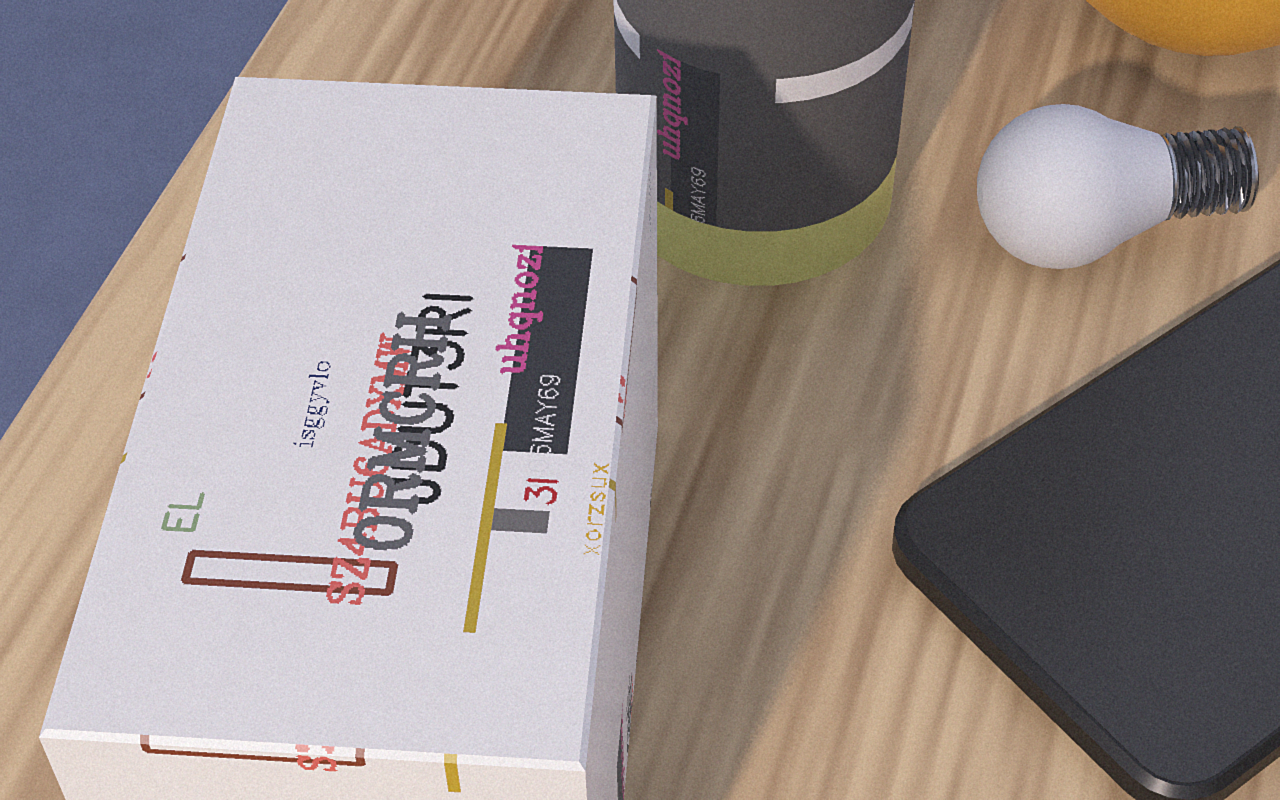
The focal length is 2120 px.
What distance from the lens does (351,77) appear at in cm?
45.3

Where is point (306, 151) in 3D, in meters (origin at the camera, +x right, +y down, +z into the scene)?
(-0.050, -0.037, 0.319)

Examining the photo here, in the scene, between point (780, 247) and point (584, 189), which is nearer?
point (584, 189)

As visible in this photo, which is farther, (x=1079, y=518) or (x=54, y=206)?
(x=54, y=206)

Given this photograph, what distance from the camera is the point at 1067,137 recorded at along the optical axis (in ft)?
1.291

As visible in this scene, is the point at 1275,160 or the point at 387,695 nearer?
the point at 387,695

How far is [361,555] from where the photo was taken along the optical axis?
271 mm

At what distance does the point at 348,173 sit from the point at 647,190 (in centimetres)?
4.5

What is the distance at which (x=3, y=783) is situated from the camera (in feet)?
1.126

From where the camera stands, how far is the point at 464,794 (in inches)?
10.14

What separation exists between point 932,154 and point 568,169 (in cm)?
14.0

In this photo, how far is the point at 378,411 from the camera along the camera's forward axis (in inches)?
11.26

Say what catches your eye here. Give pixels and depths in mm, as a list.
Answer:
- bulb [1103,182]: 392 mm

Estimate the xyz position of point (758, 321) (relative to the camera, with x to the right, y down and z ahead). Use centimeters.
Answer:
(2.3, -1.5, 40.7)

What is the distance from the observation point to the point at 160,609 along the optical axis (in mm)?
266

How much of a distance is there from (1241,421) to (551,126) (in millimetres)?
141

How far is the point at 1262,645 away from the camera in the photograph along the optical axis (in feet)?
1.143

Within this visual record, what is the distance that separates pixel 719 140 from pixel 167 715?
170mm
